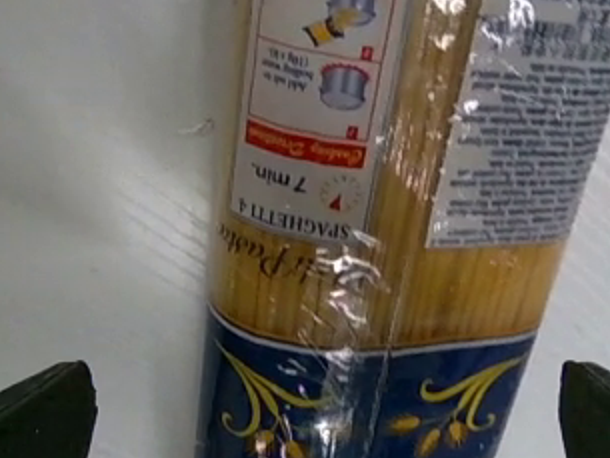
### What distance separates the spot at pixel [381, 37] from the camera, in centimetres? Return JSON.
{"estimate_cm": 13.3}

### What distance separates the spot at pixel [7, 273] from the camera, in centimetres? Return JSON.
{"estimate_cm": 17.7}

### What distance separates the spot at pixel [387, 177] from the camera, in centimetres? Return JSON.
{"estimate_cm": 14.5}

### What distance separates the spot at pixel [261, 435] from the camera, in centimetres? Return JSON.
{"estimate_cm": 17.0}

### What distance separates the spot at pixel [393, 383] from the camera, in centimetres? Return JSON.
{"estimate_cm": 16.6}

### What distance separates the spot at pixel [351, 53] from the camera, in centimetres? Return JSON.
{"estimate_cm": 13.4}

